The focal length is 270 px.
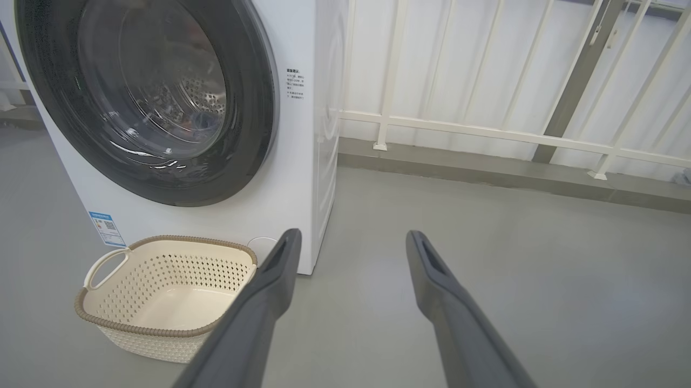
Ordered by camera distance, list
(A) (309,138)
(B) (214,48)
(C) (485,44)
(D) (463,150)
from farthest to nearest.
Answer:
(D) (463,150)
(C) (485,44)
(A) (309,138)
(B) (214,48)

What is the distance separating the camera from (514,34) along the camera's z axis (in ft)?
3.545

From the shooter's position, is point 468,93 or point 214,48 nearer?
point 214,48

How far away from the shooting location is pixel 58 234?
2.375ft

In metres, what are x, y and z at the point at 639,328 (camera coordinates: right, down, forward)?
(0.708, 0.328, 0.601)

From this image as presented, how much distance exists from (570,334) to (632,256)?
1.702 ft

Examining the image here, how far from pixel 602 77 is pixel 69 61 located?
5.744 feet

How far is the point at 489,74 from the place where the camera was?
3.806 ft

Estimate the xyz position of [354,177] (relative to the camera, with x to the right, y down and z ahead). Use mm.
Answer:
(43, -69, 1190)

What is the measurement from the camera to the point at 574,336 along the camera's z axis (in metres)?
0.575

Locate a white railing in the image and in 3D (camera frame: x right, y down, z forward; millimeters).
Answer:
(486, 129), at (656, -298, 1234)

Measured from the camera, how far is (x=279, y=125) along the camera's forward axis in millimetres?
470

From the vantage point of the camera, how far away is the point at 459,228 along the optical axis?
90.5 cm

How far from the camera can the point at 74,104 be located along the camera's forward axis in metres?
0.475

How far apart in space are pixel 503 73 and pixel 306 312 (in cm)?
124.3

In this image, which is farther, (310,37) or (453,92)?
(453,92)

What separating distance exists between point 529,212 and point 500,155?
0.462 m

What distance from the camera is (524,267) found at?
75.8 cm
